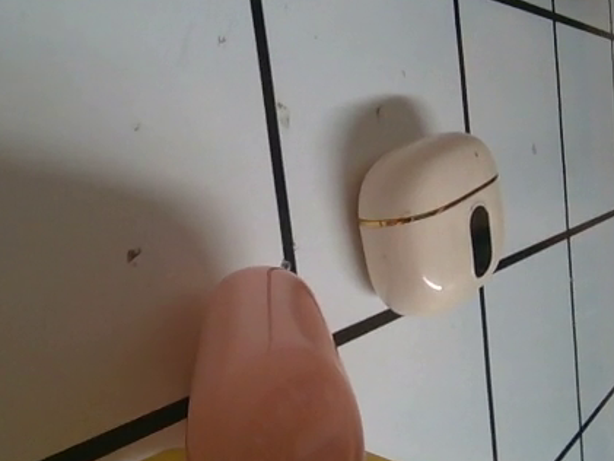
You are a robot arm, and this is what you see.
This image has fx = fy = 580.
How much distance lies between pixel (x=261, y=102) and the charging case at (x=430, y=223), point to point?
4.9 cm.
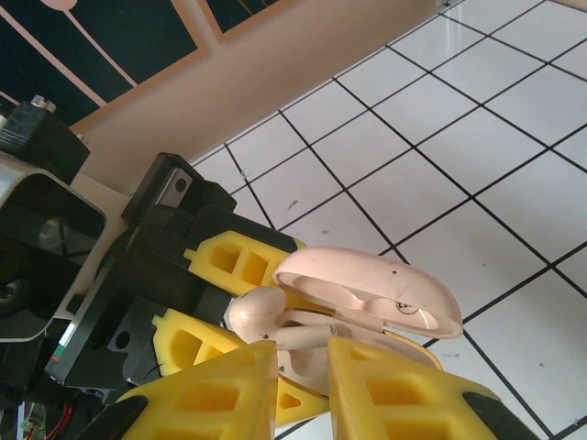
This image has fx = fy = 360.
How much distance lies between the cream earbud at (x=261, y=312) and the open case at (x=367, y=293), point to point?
2.9 cm.
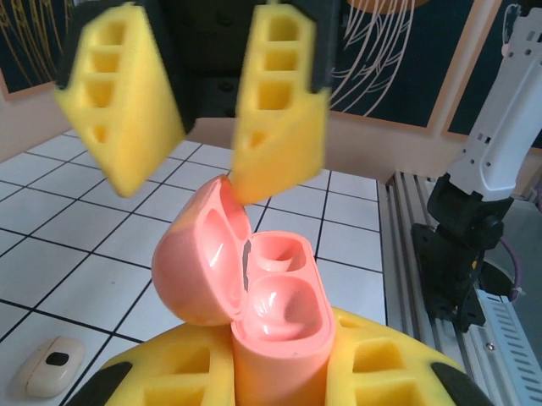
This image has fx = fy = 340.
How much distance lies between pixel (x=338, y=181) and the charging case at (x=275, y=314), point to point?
64.4 cm.
